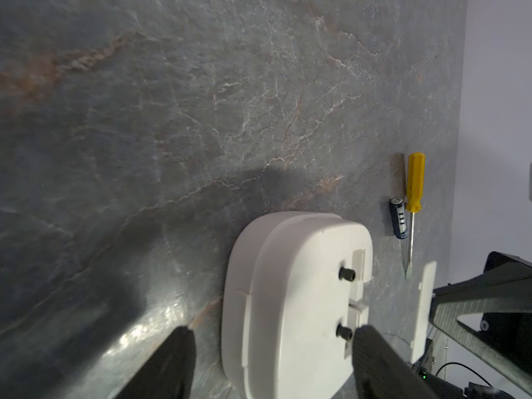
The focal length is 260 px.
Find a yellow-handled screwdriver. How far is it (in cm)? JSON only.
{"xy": [416, 160], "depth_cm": 30.2}
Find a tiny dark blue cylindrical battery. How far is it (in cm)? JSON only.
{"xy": [396, 202], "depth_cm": 28.4}
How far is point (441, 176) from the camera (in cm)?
46.6
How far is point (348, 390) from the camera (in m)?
0.246
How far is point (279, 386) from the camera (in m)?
0.108
